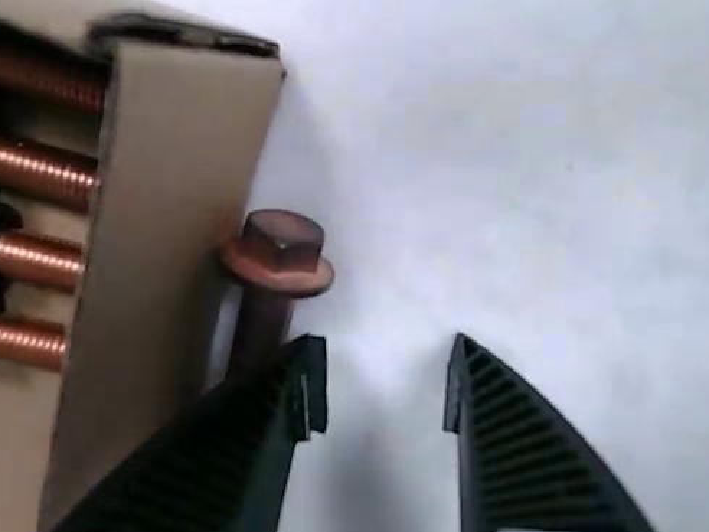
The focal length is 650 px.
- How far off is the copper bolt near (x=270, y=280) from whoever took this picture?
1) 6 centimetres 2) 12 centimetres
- 2) 12 centimetres
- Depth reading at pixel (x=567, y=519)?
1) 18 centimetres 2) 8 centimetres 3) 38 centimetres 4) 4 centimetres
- 2) 8 centimetres
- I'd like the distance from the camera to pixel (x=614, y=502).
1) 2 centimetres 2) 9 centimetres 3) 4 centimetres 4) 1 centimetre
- 2) 9 centimetres
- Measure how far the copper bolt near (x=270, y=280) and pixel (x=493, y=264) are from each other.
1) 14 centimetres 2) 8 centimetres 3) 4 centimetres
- 3) 4 centimetres
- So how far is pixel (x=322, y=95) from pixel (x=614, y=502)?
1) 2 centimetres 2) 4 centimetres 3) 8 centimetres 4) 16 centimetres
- 3) 8 centimetres
